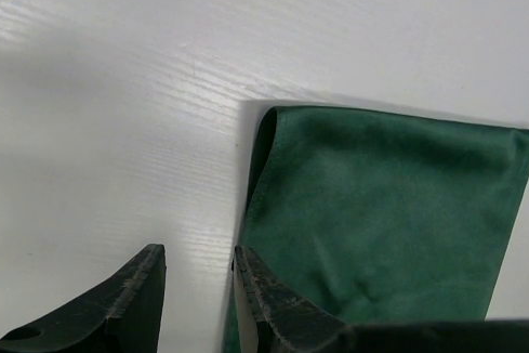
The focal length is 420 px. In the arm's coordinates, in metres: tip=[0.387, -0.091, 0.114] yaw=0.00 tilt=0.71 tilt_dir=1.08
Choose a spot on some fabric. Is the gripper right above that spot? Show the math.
Fabric: pixel (381, 212)
Going straight down, the gripper lands at: (137, 190)
Gap right in the picture ~ 0.179 m
Gap up in the picture ~ -0.034 m
Picture right, in the arm's axes = (cos(yaw), sin(yaw)) = (cos(0.00), sin(0.00)) = (1.000, 0.000)
Picture up, in the arm's axes = (-sin(yaw), cos(yaw)) = (0.000, 1.000)
Move = gap right * picture right + gap up * picture up = 0.179 * (1.000, 0.000) + (-0.034) * (0.000, 1.000) = (0.179, -0.034) m
New position = tip + move = (0.387, -0.091) + (0.179, -0.034) = (0.566, -0.125) m
Distance to move = sqrt(0.179**2 + (-0.034)**2) = 0.182 m
Lined up (within 0.02 m)? 0.182 >= 0.02, so no
